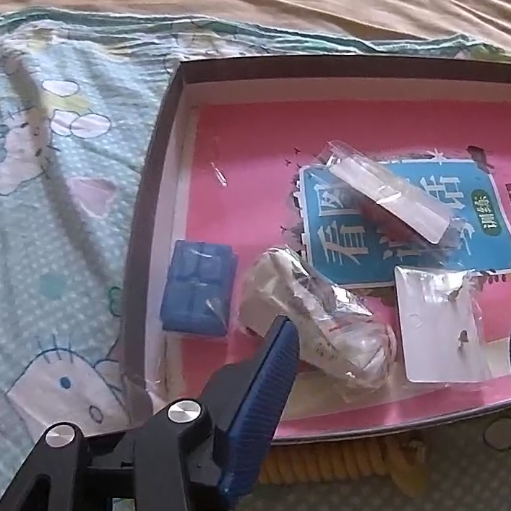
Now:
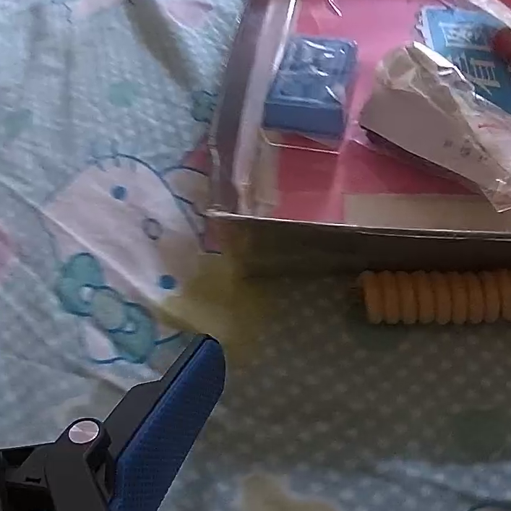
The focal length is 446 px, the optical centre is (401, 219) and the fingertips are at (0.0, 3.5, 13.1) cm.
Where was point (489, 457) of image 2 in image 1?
out of view
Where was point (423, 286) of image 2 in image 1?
[295, 461]
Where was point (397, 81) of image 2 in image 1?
[262, 291]
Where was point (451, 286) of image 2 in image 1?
[318, 459]
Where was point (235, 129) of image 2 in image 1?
[141, 342]
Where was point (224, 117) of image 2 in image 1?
[128, 335]
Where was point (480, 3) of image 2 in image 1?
[347, 171]
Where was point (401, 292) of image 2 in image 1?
[279, 466]
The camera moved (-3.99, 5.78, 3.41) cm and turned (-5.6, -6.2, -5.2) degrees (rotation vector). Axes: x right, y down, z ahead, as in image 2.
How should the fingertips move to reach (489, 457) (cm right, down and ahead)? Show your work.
Same point in image 1: out of view, so can't triangulate
Depth by eye: about 12.3 cm
Right of the camera: about 2.7 cm
Down from the camera: about 7.4 cm
From the fingertips = (right, down, depth) - fingertips = (2.7, 7.4, 12.3) - (0.0, 3.5, 13.1) = (2.7, 3.9, -0.8) cm
Would the fingertips close on that exact spot? no
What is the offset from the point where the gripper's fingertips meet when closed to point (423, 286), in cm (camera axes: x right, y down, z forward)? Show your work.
Same point in image 1: (295, 461)
Lens distortion: too large to triangulate
Depth by eye: about 13.7 cm
Right of the camera = (x - centre x) * depth / focal length = (423 - 401) * 13.7 / 446 = 0.7 cm
Down from the camera = (y - centre y) * depth / focal length = (286 - 219) * 13.7 / 446 = 2.1 cm
From the fingertips = (right, down, depth) - fingertips = (0.7, 2.1, 13.7) - (0.0, 3.5, 13.1) = (0.7, -1.4, 0.6) cm
Would the fingertips close on that exact spot? maybe
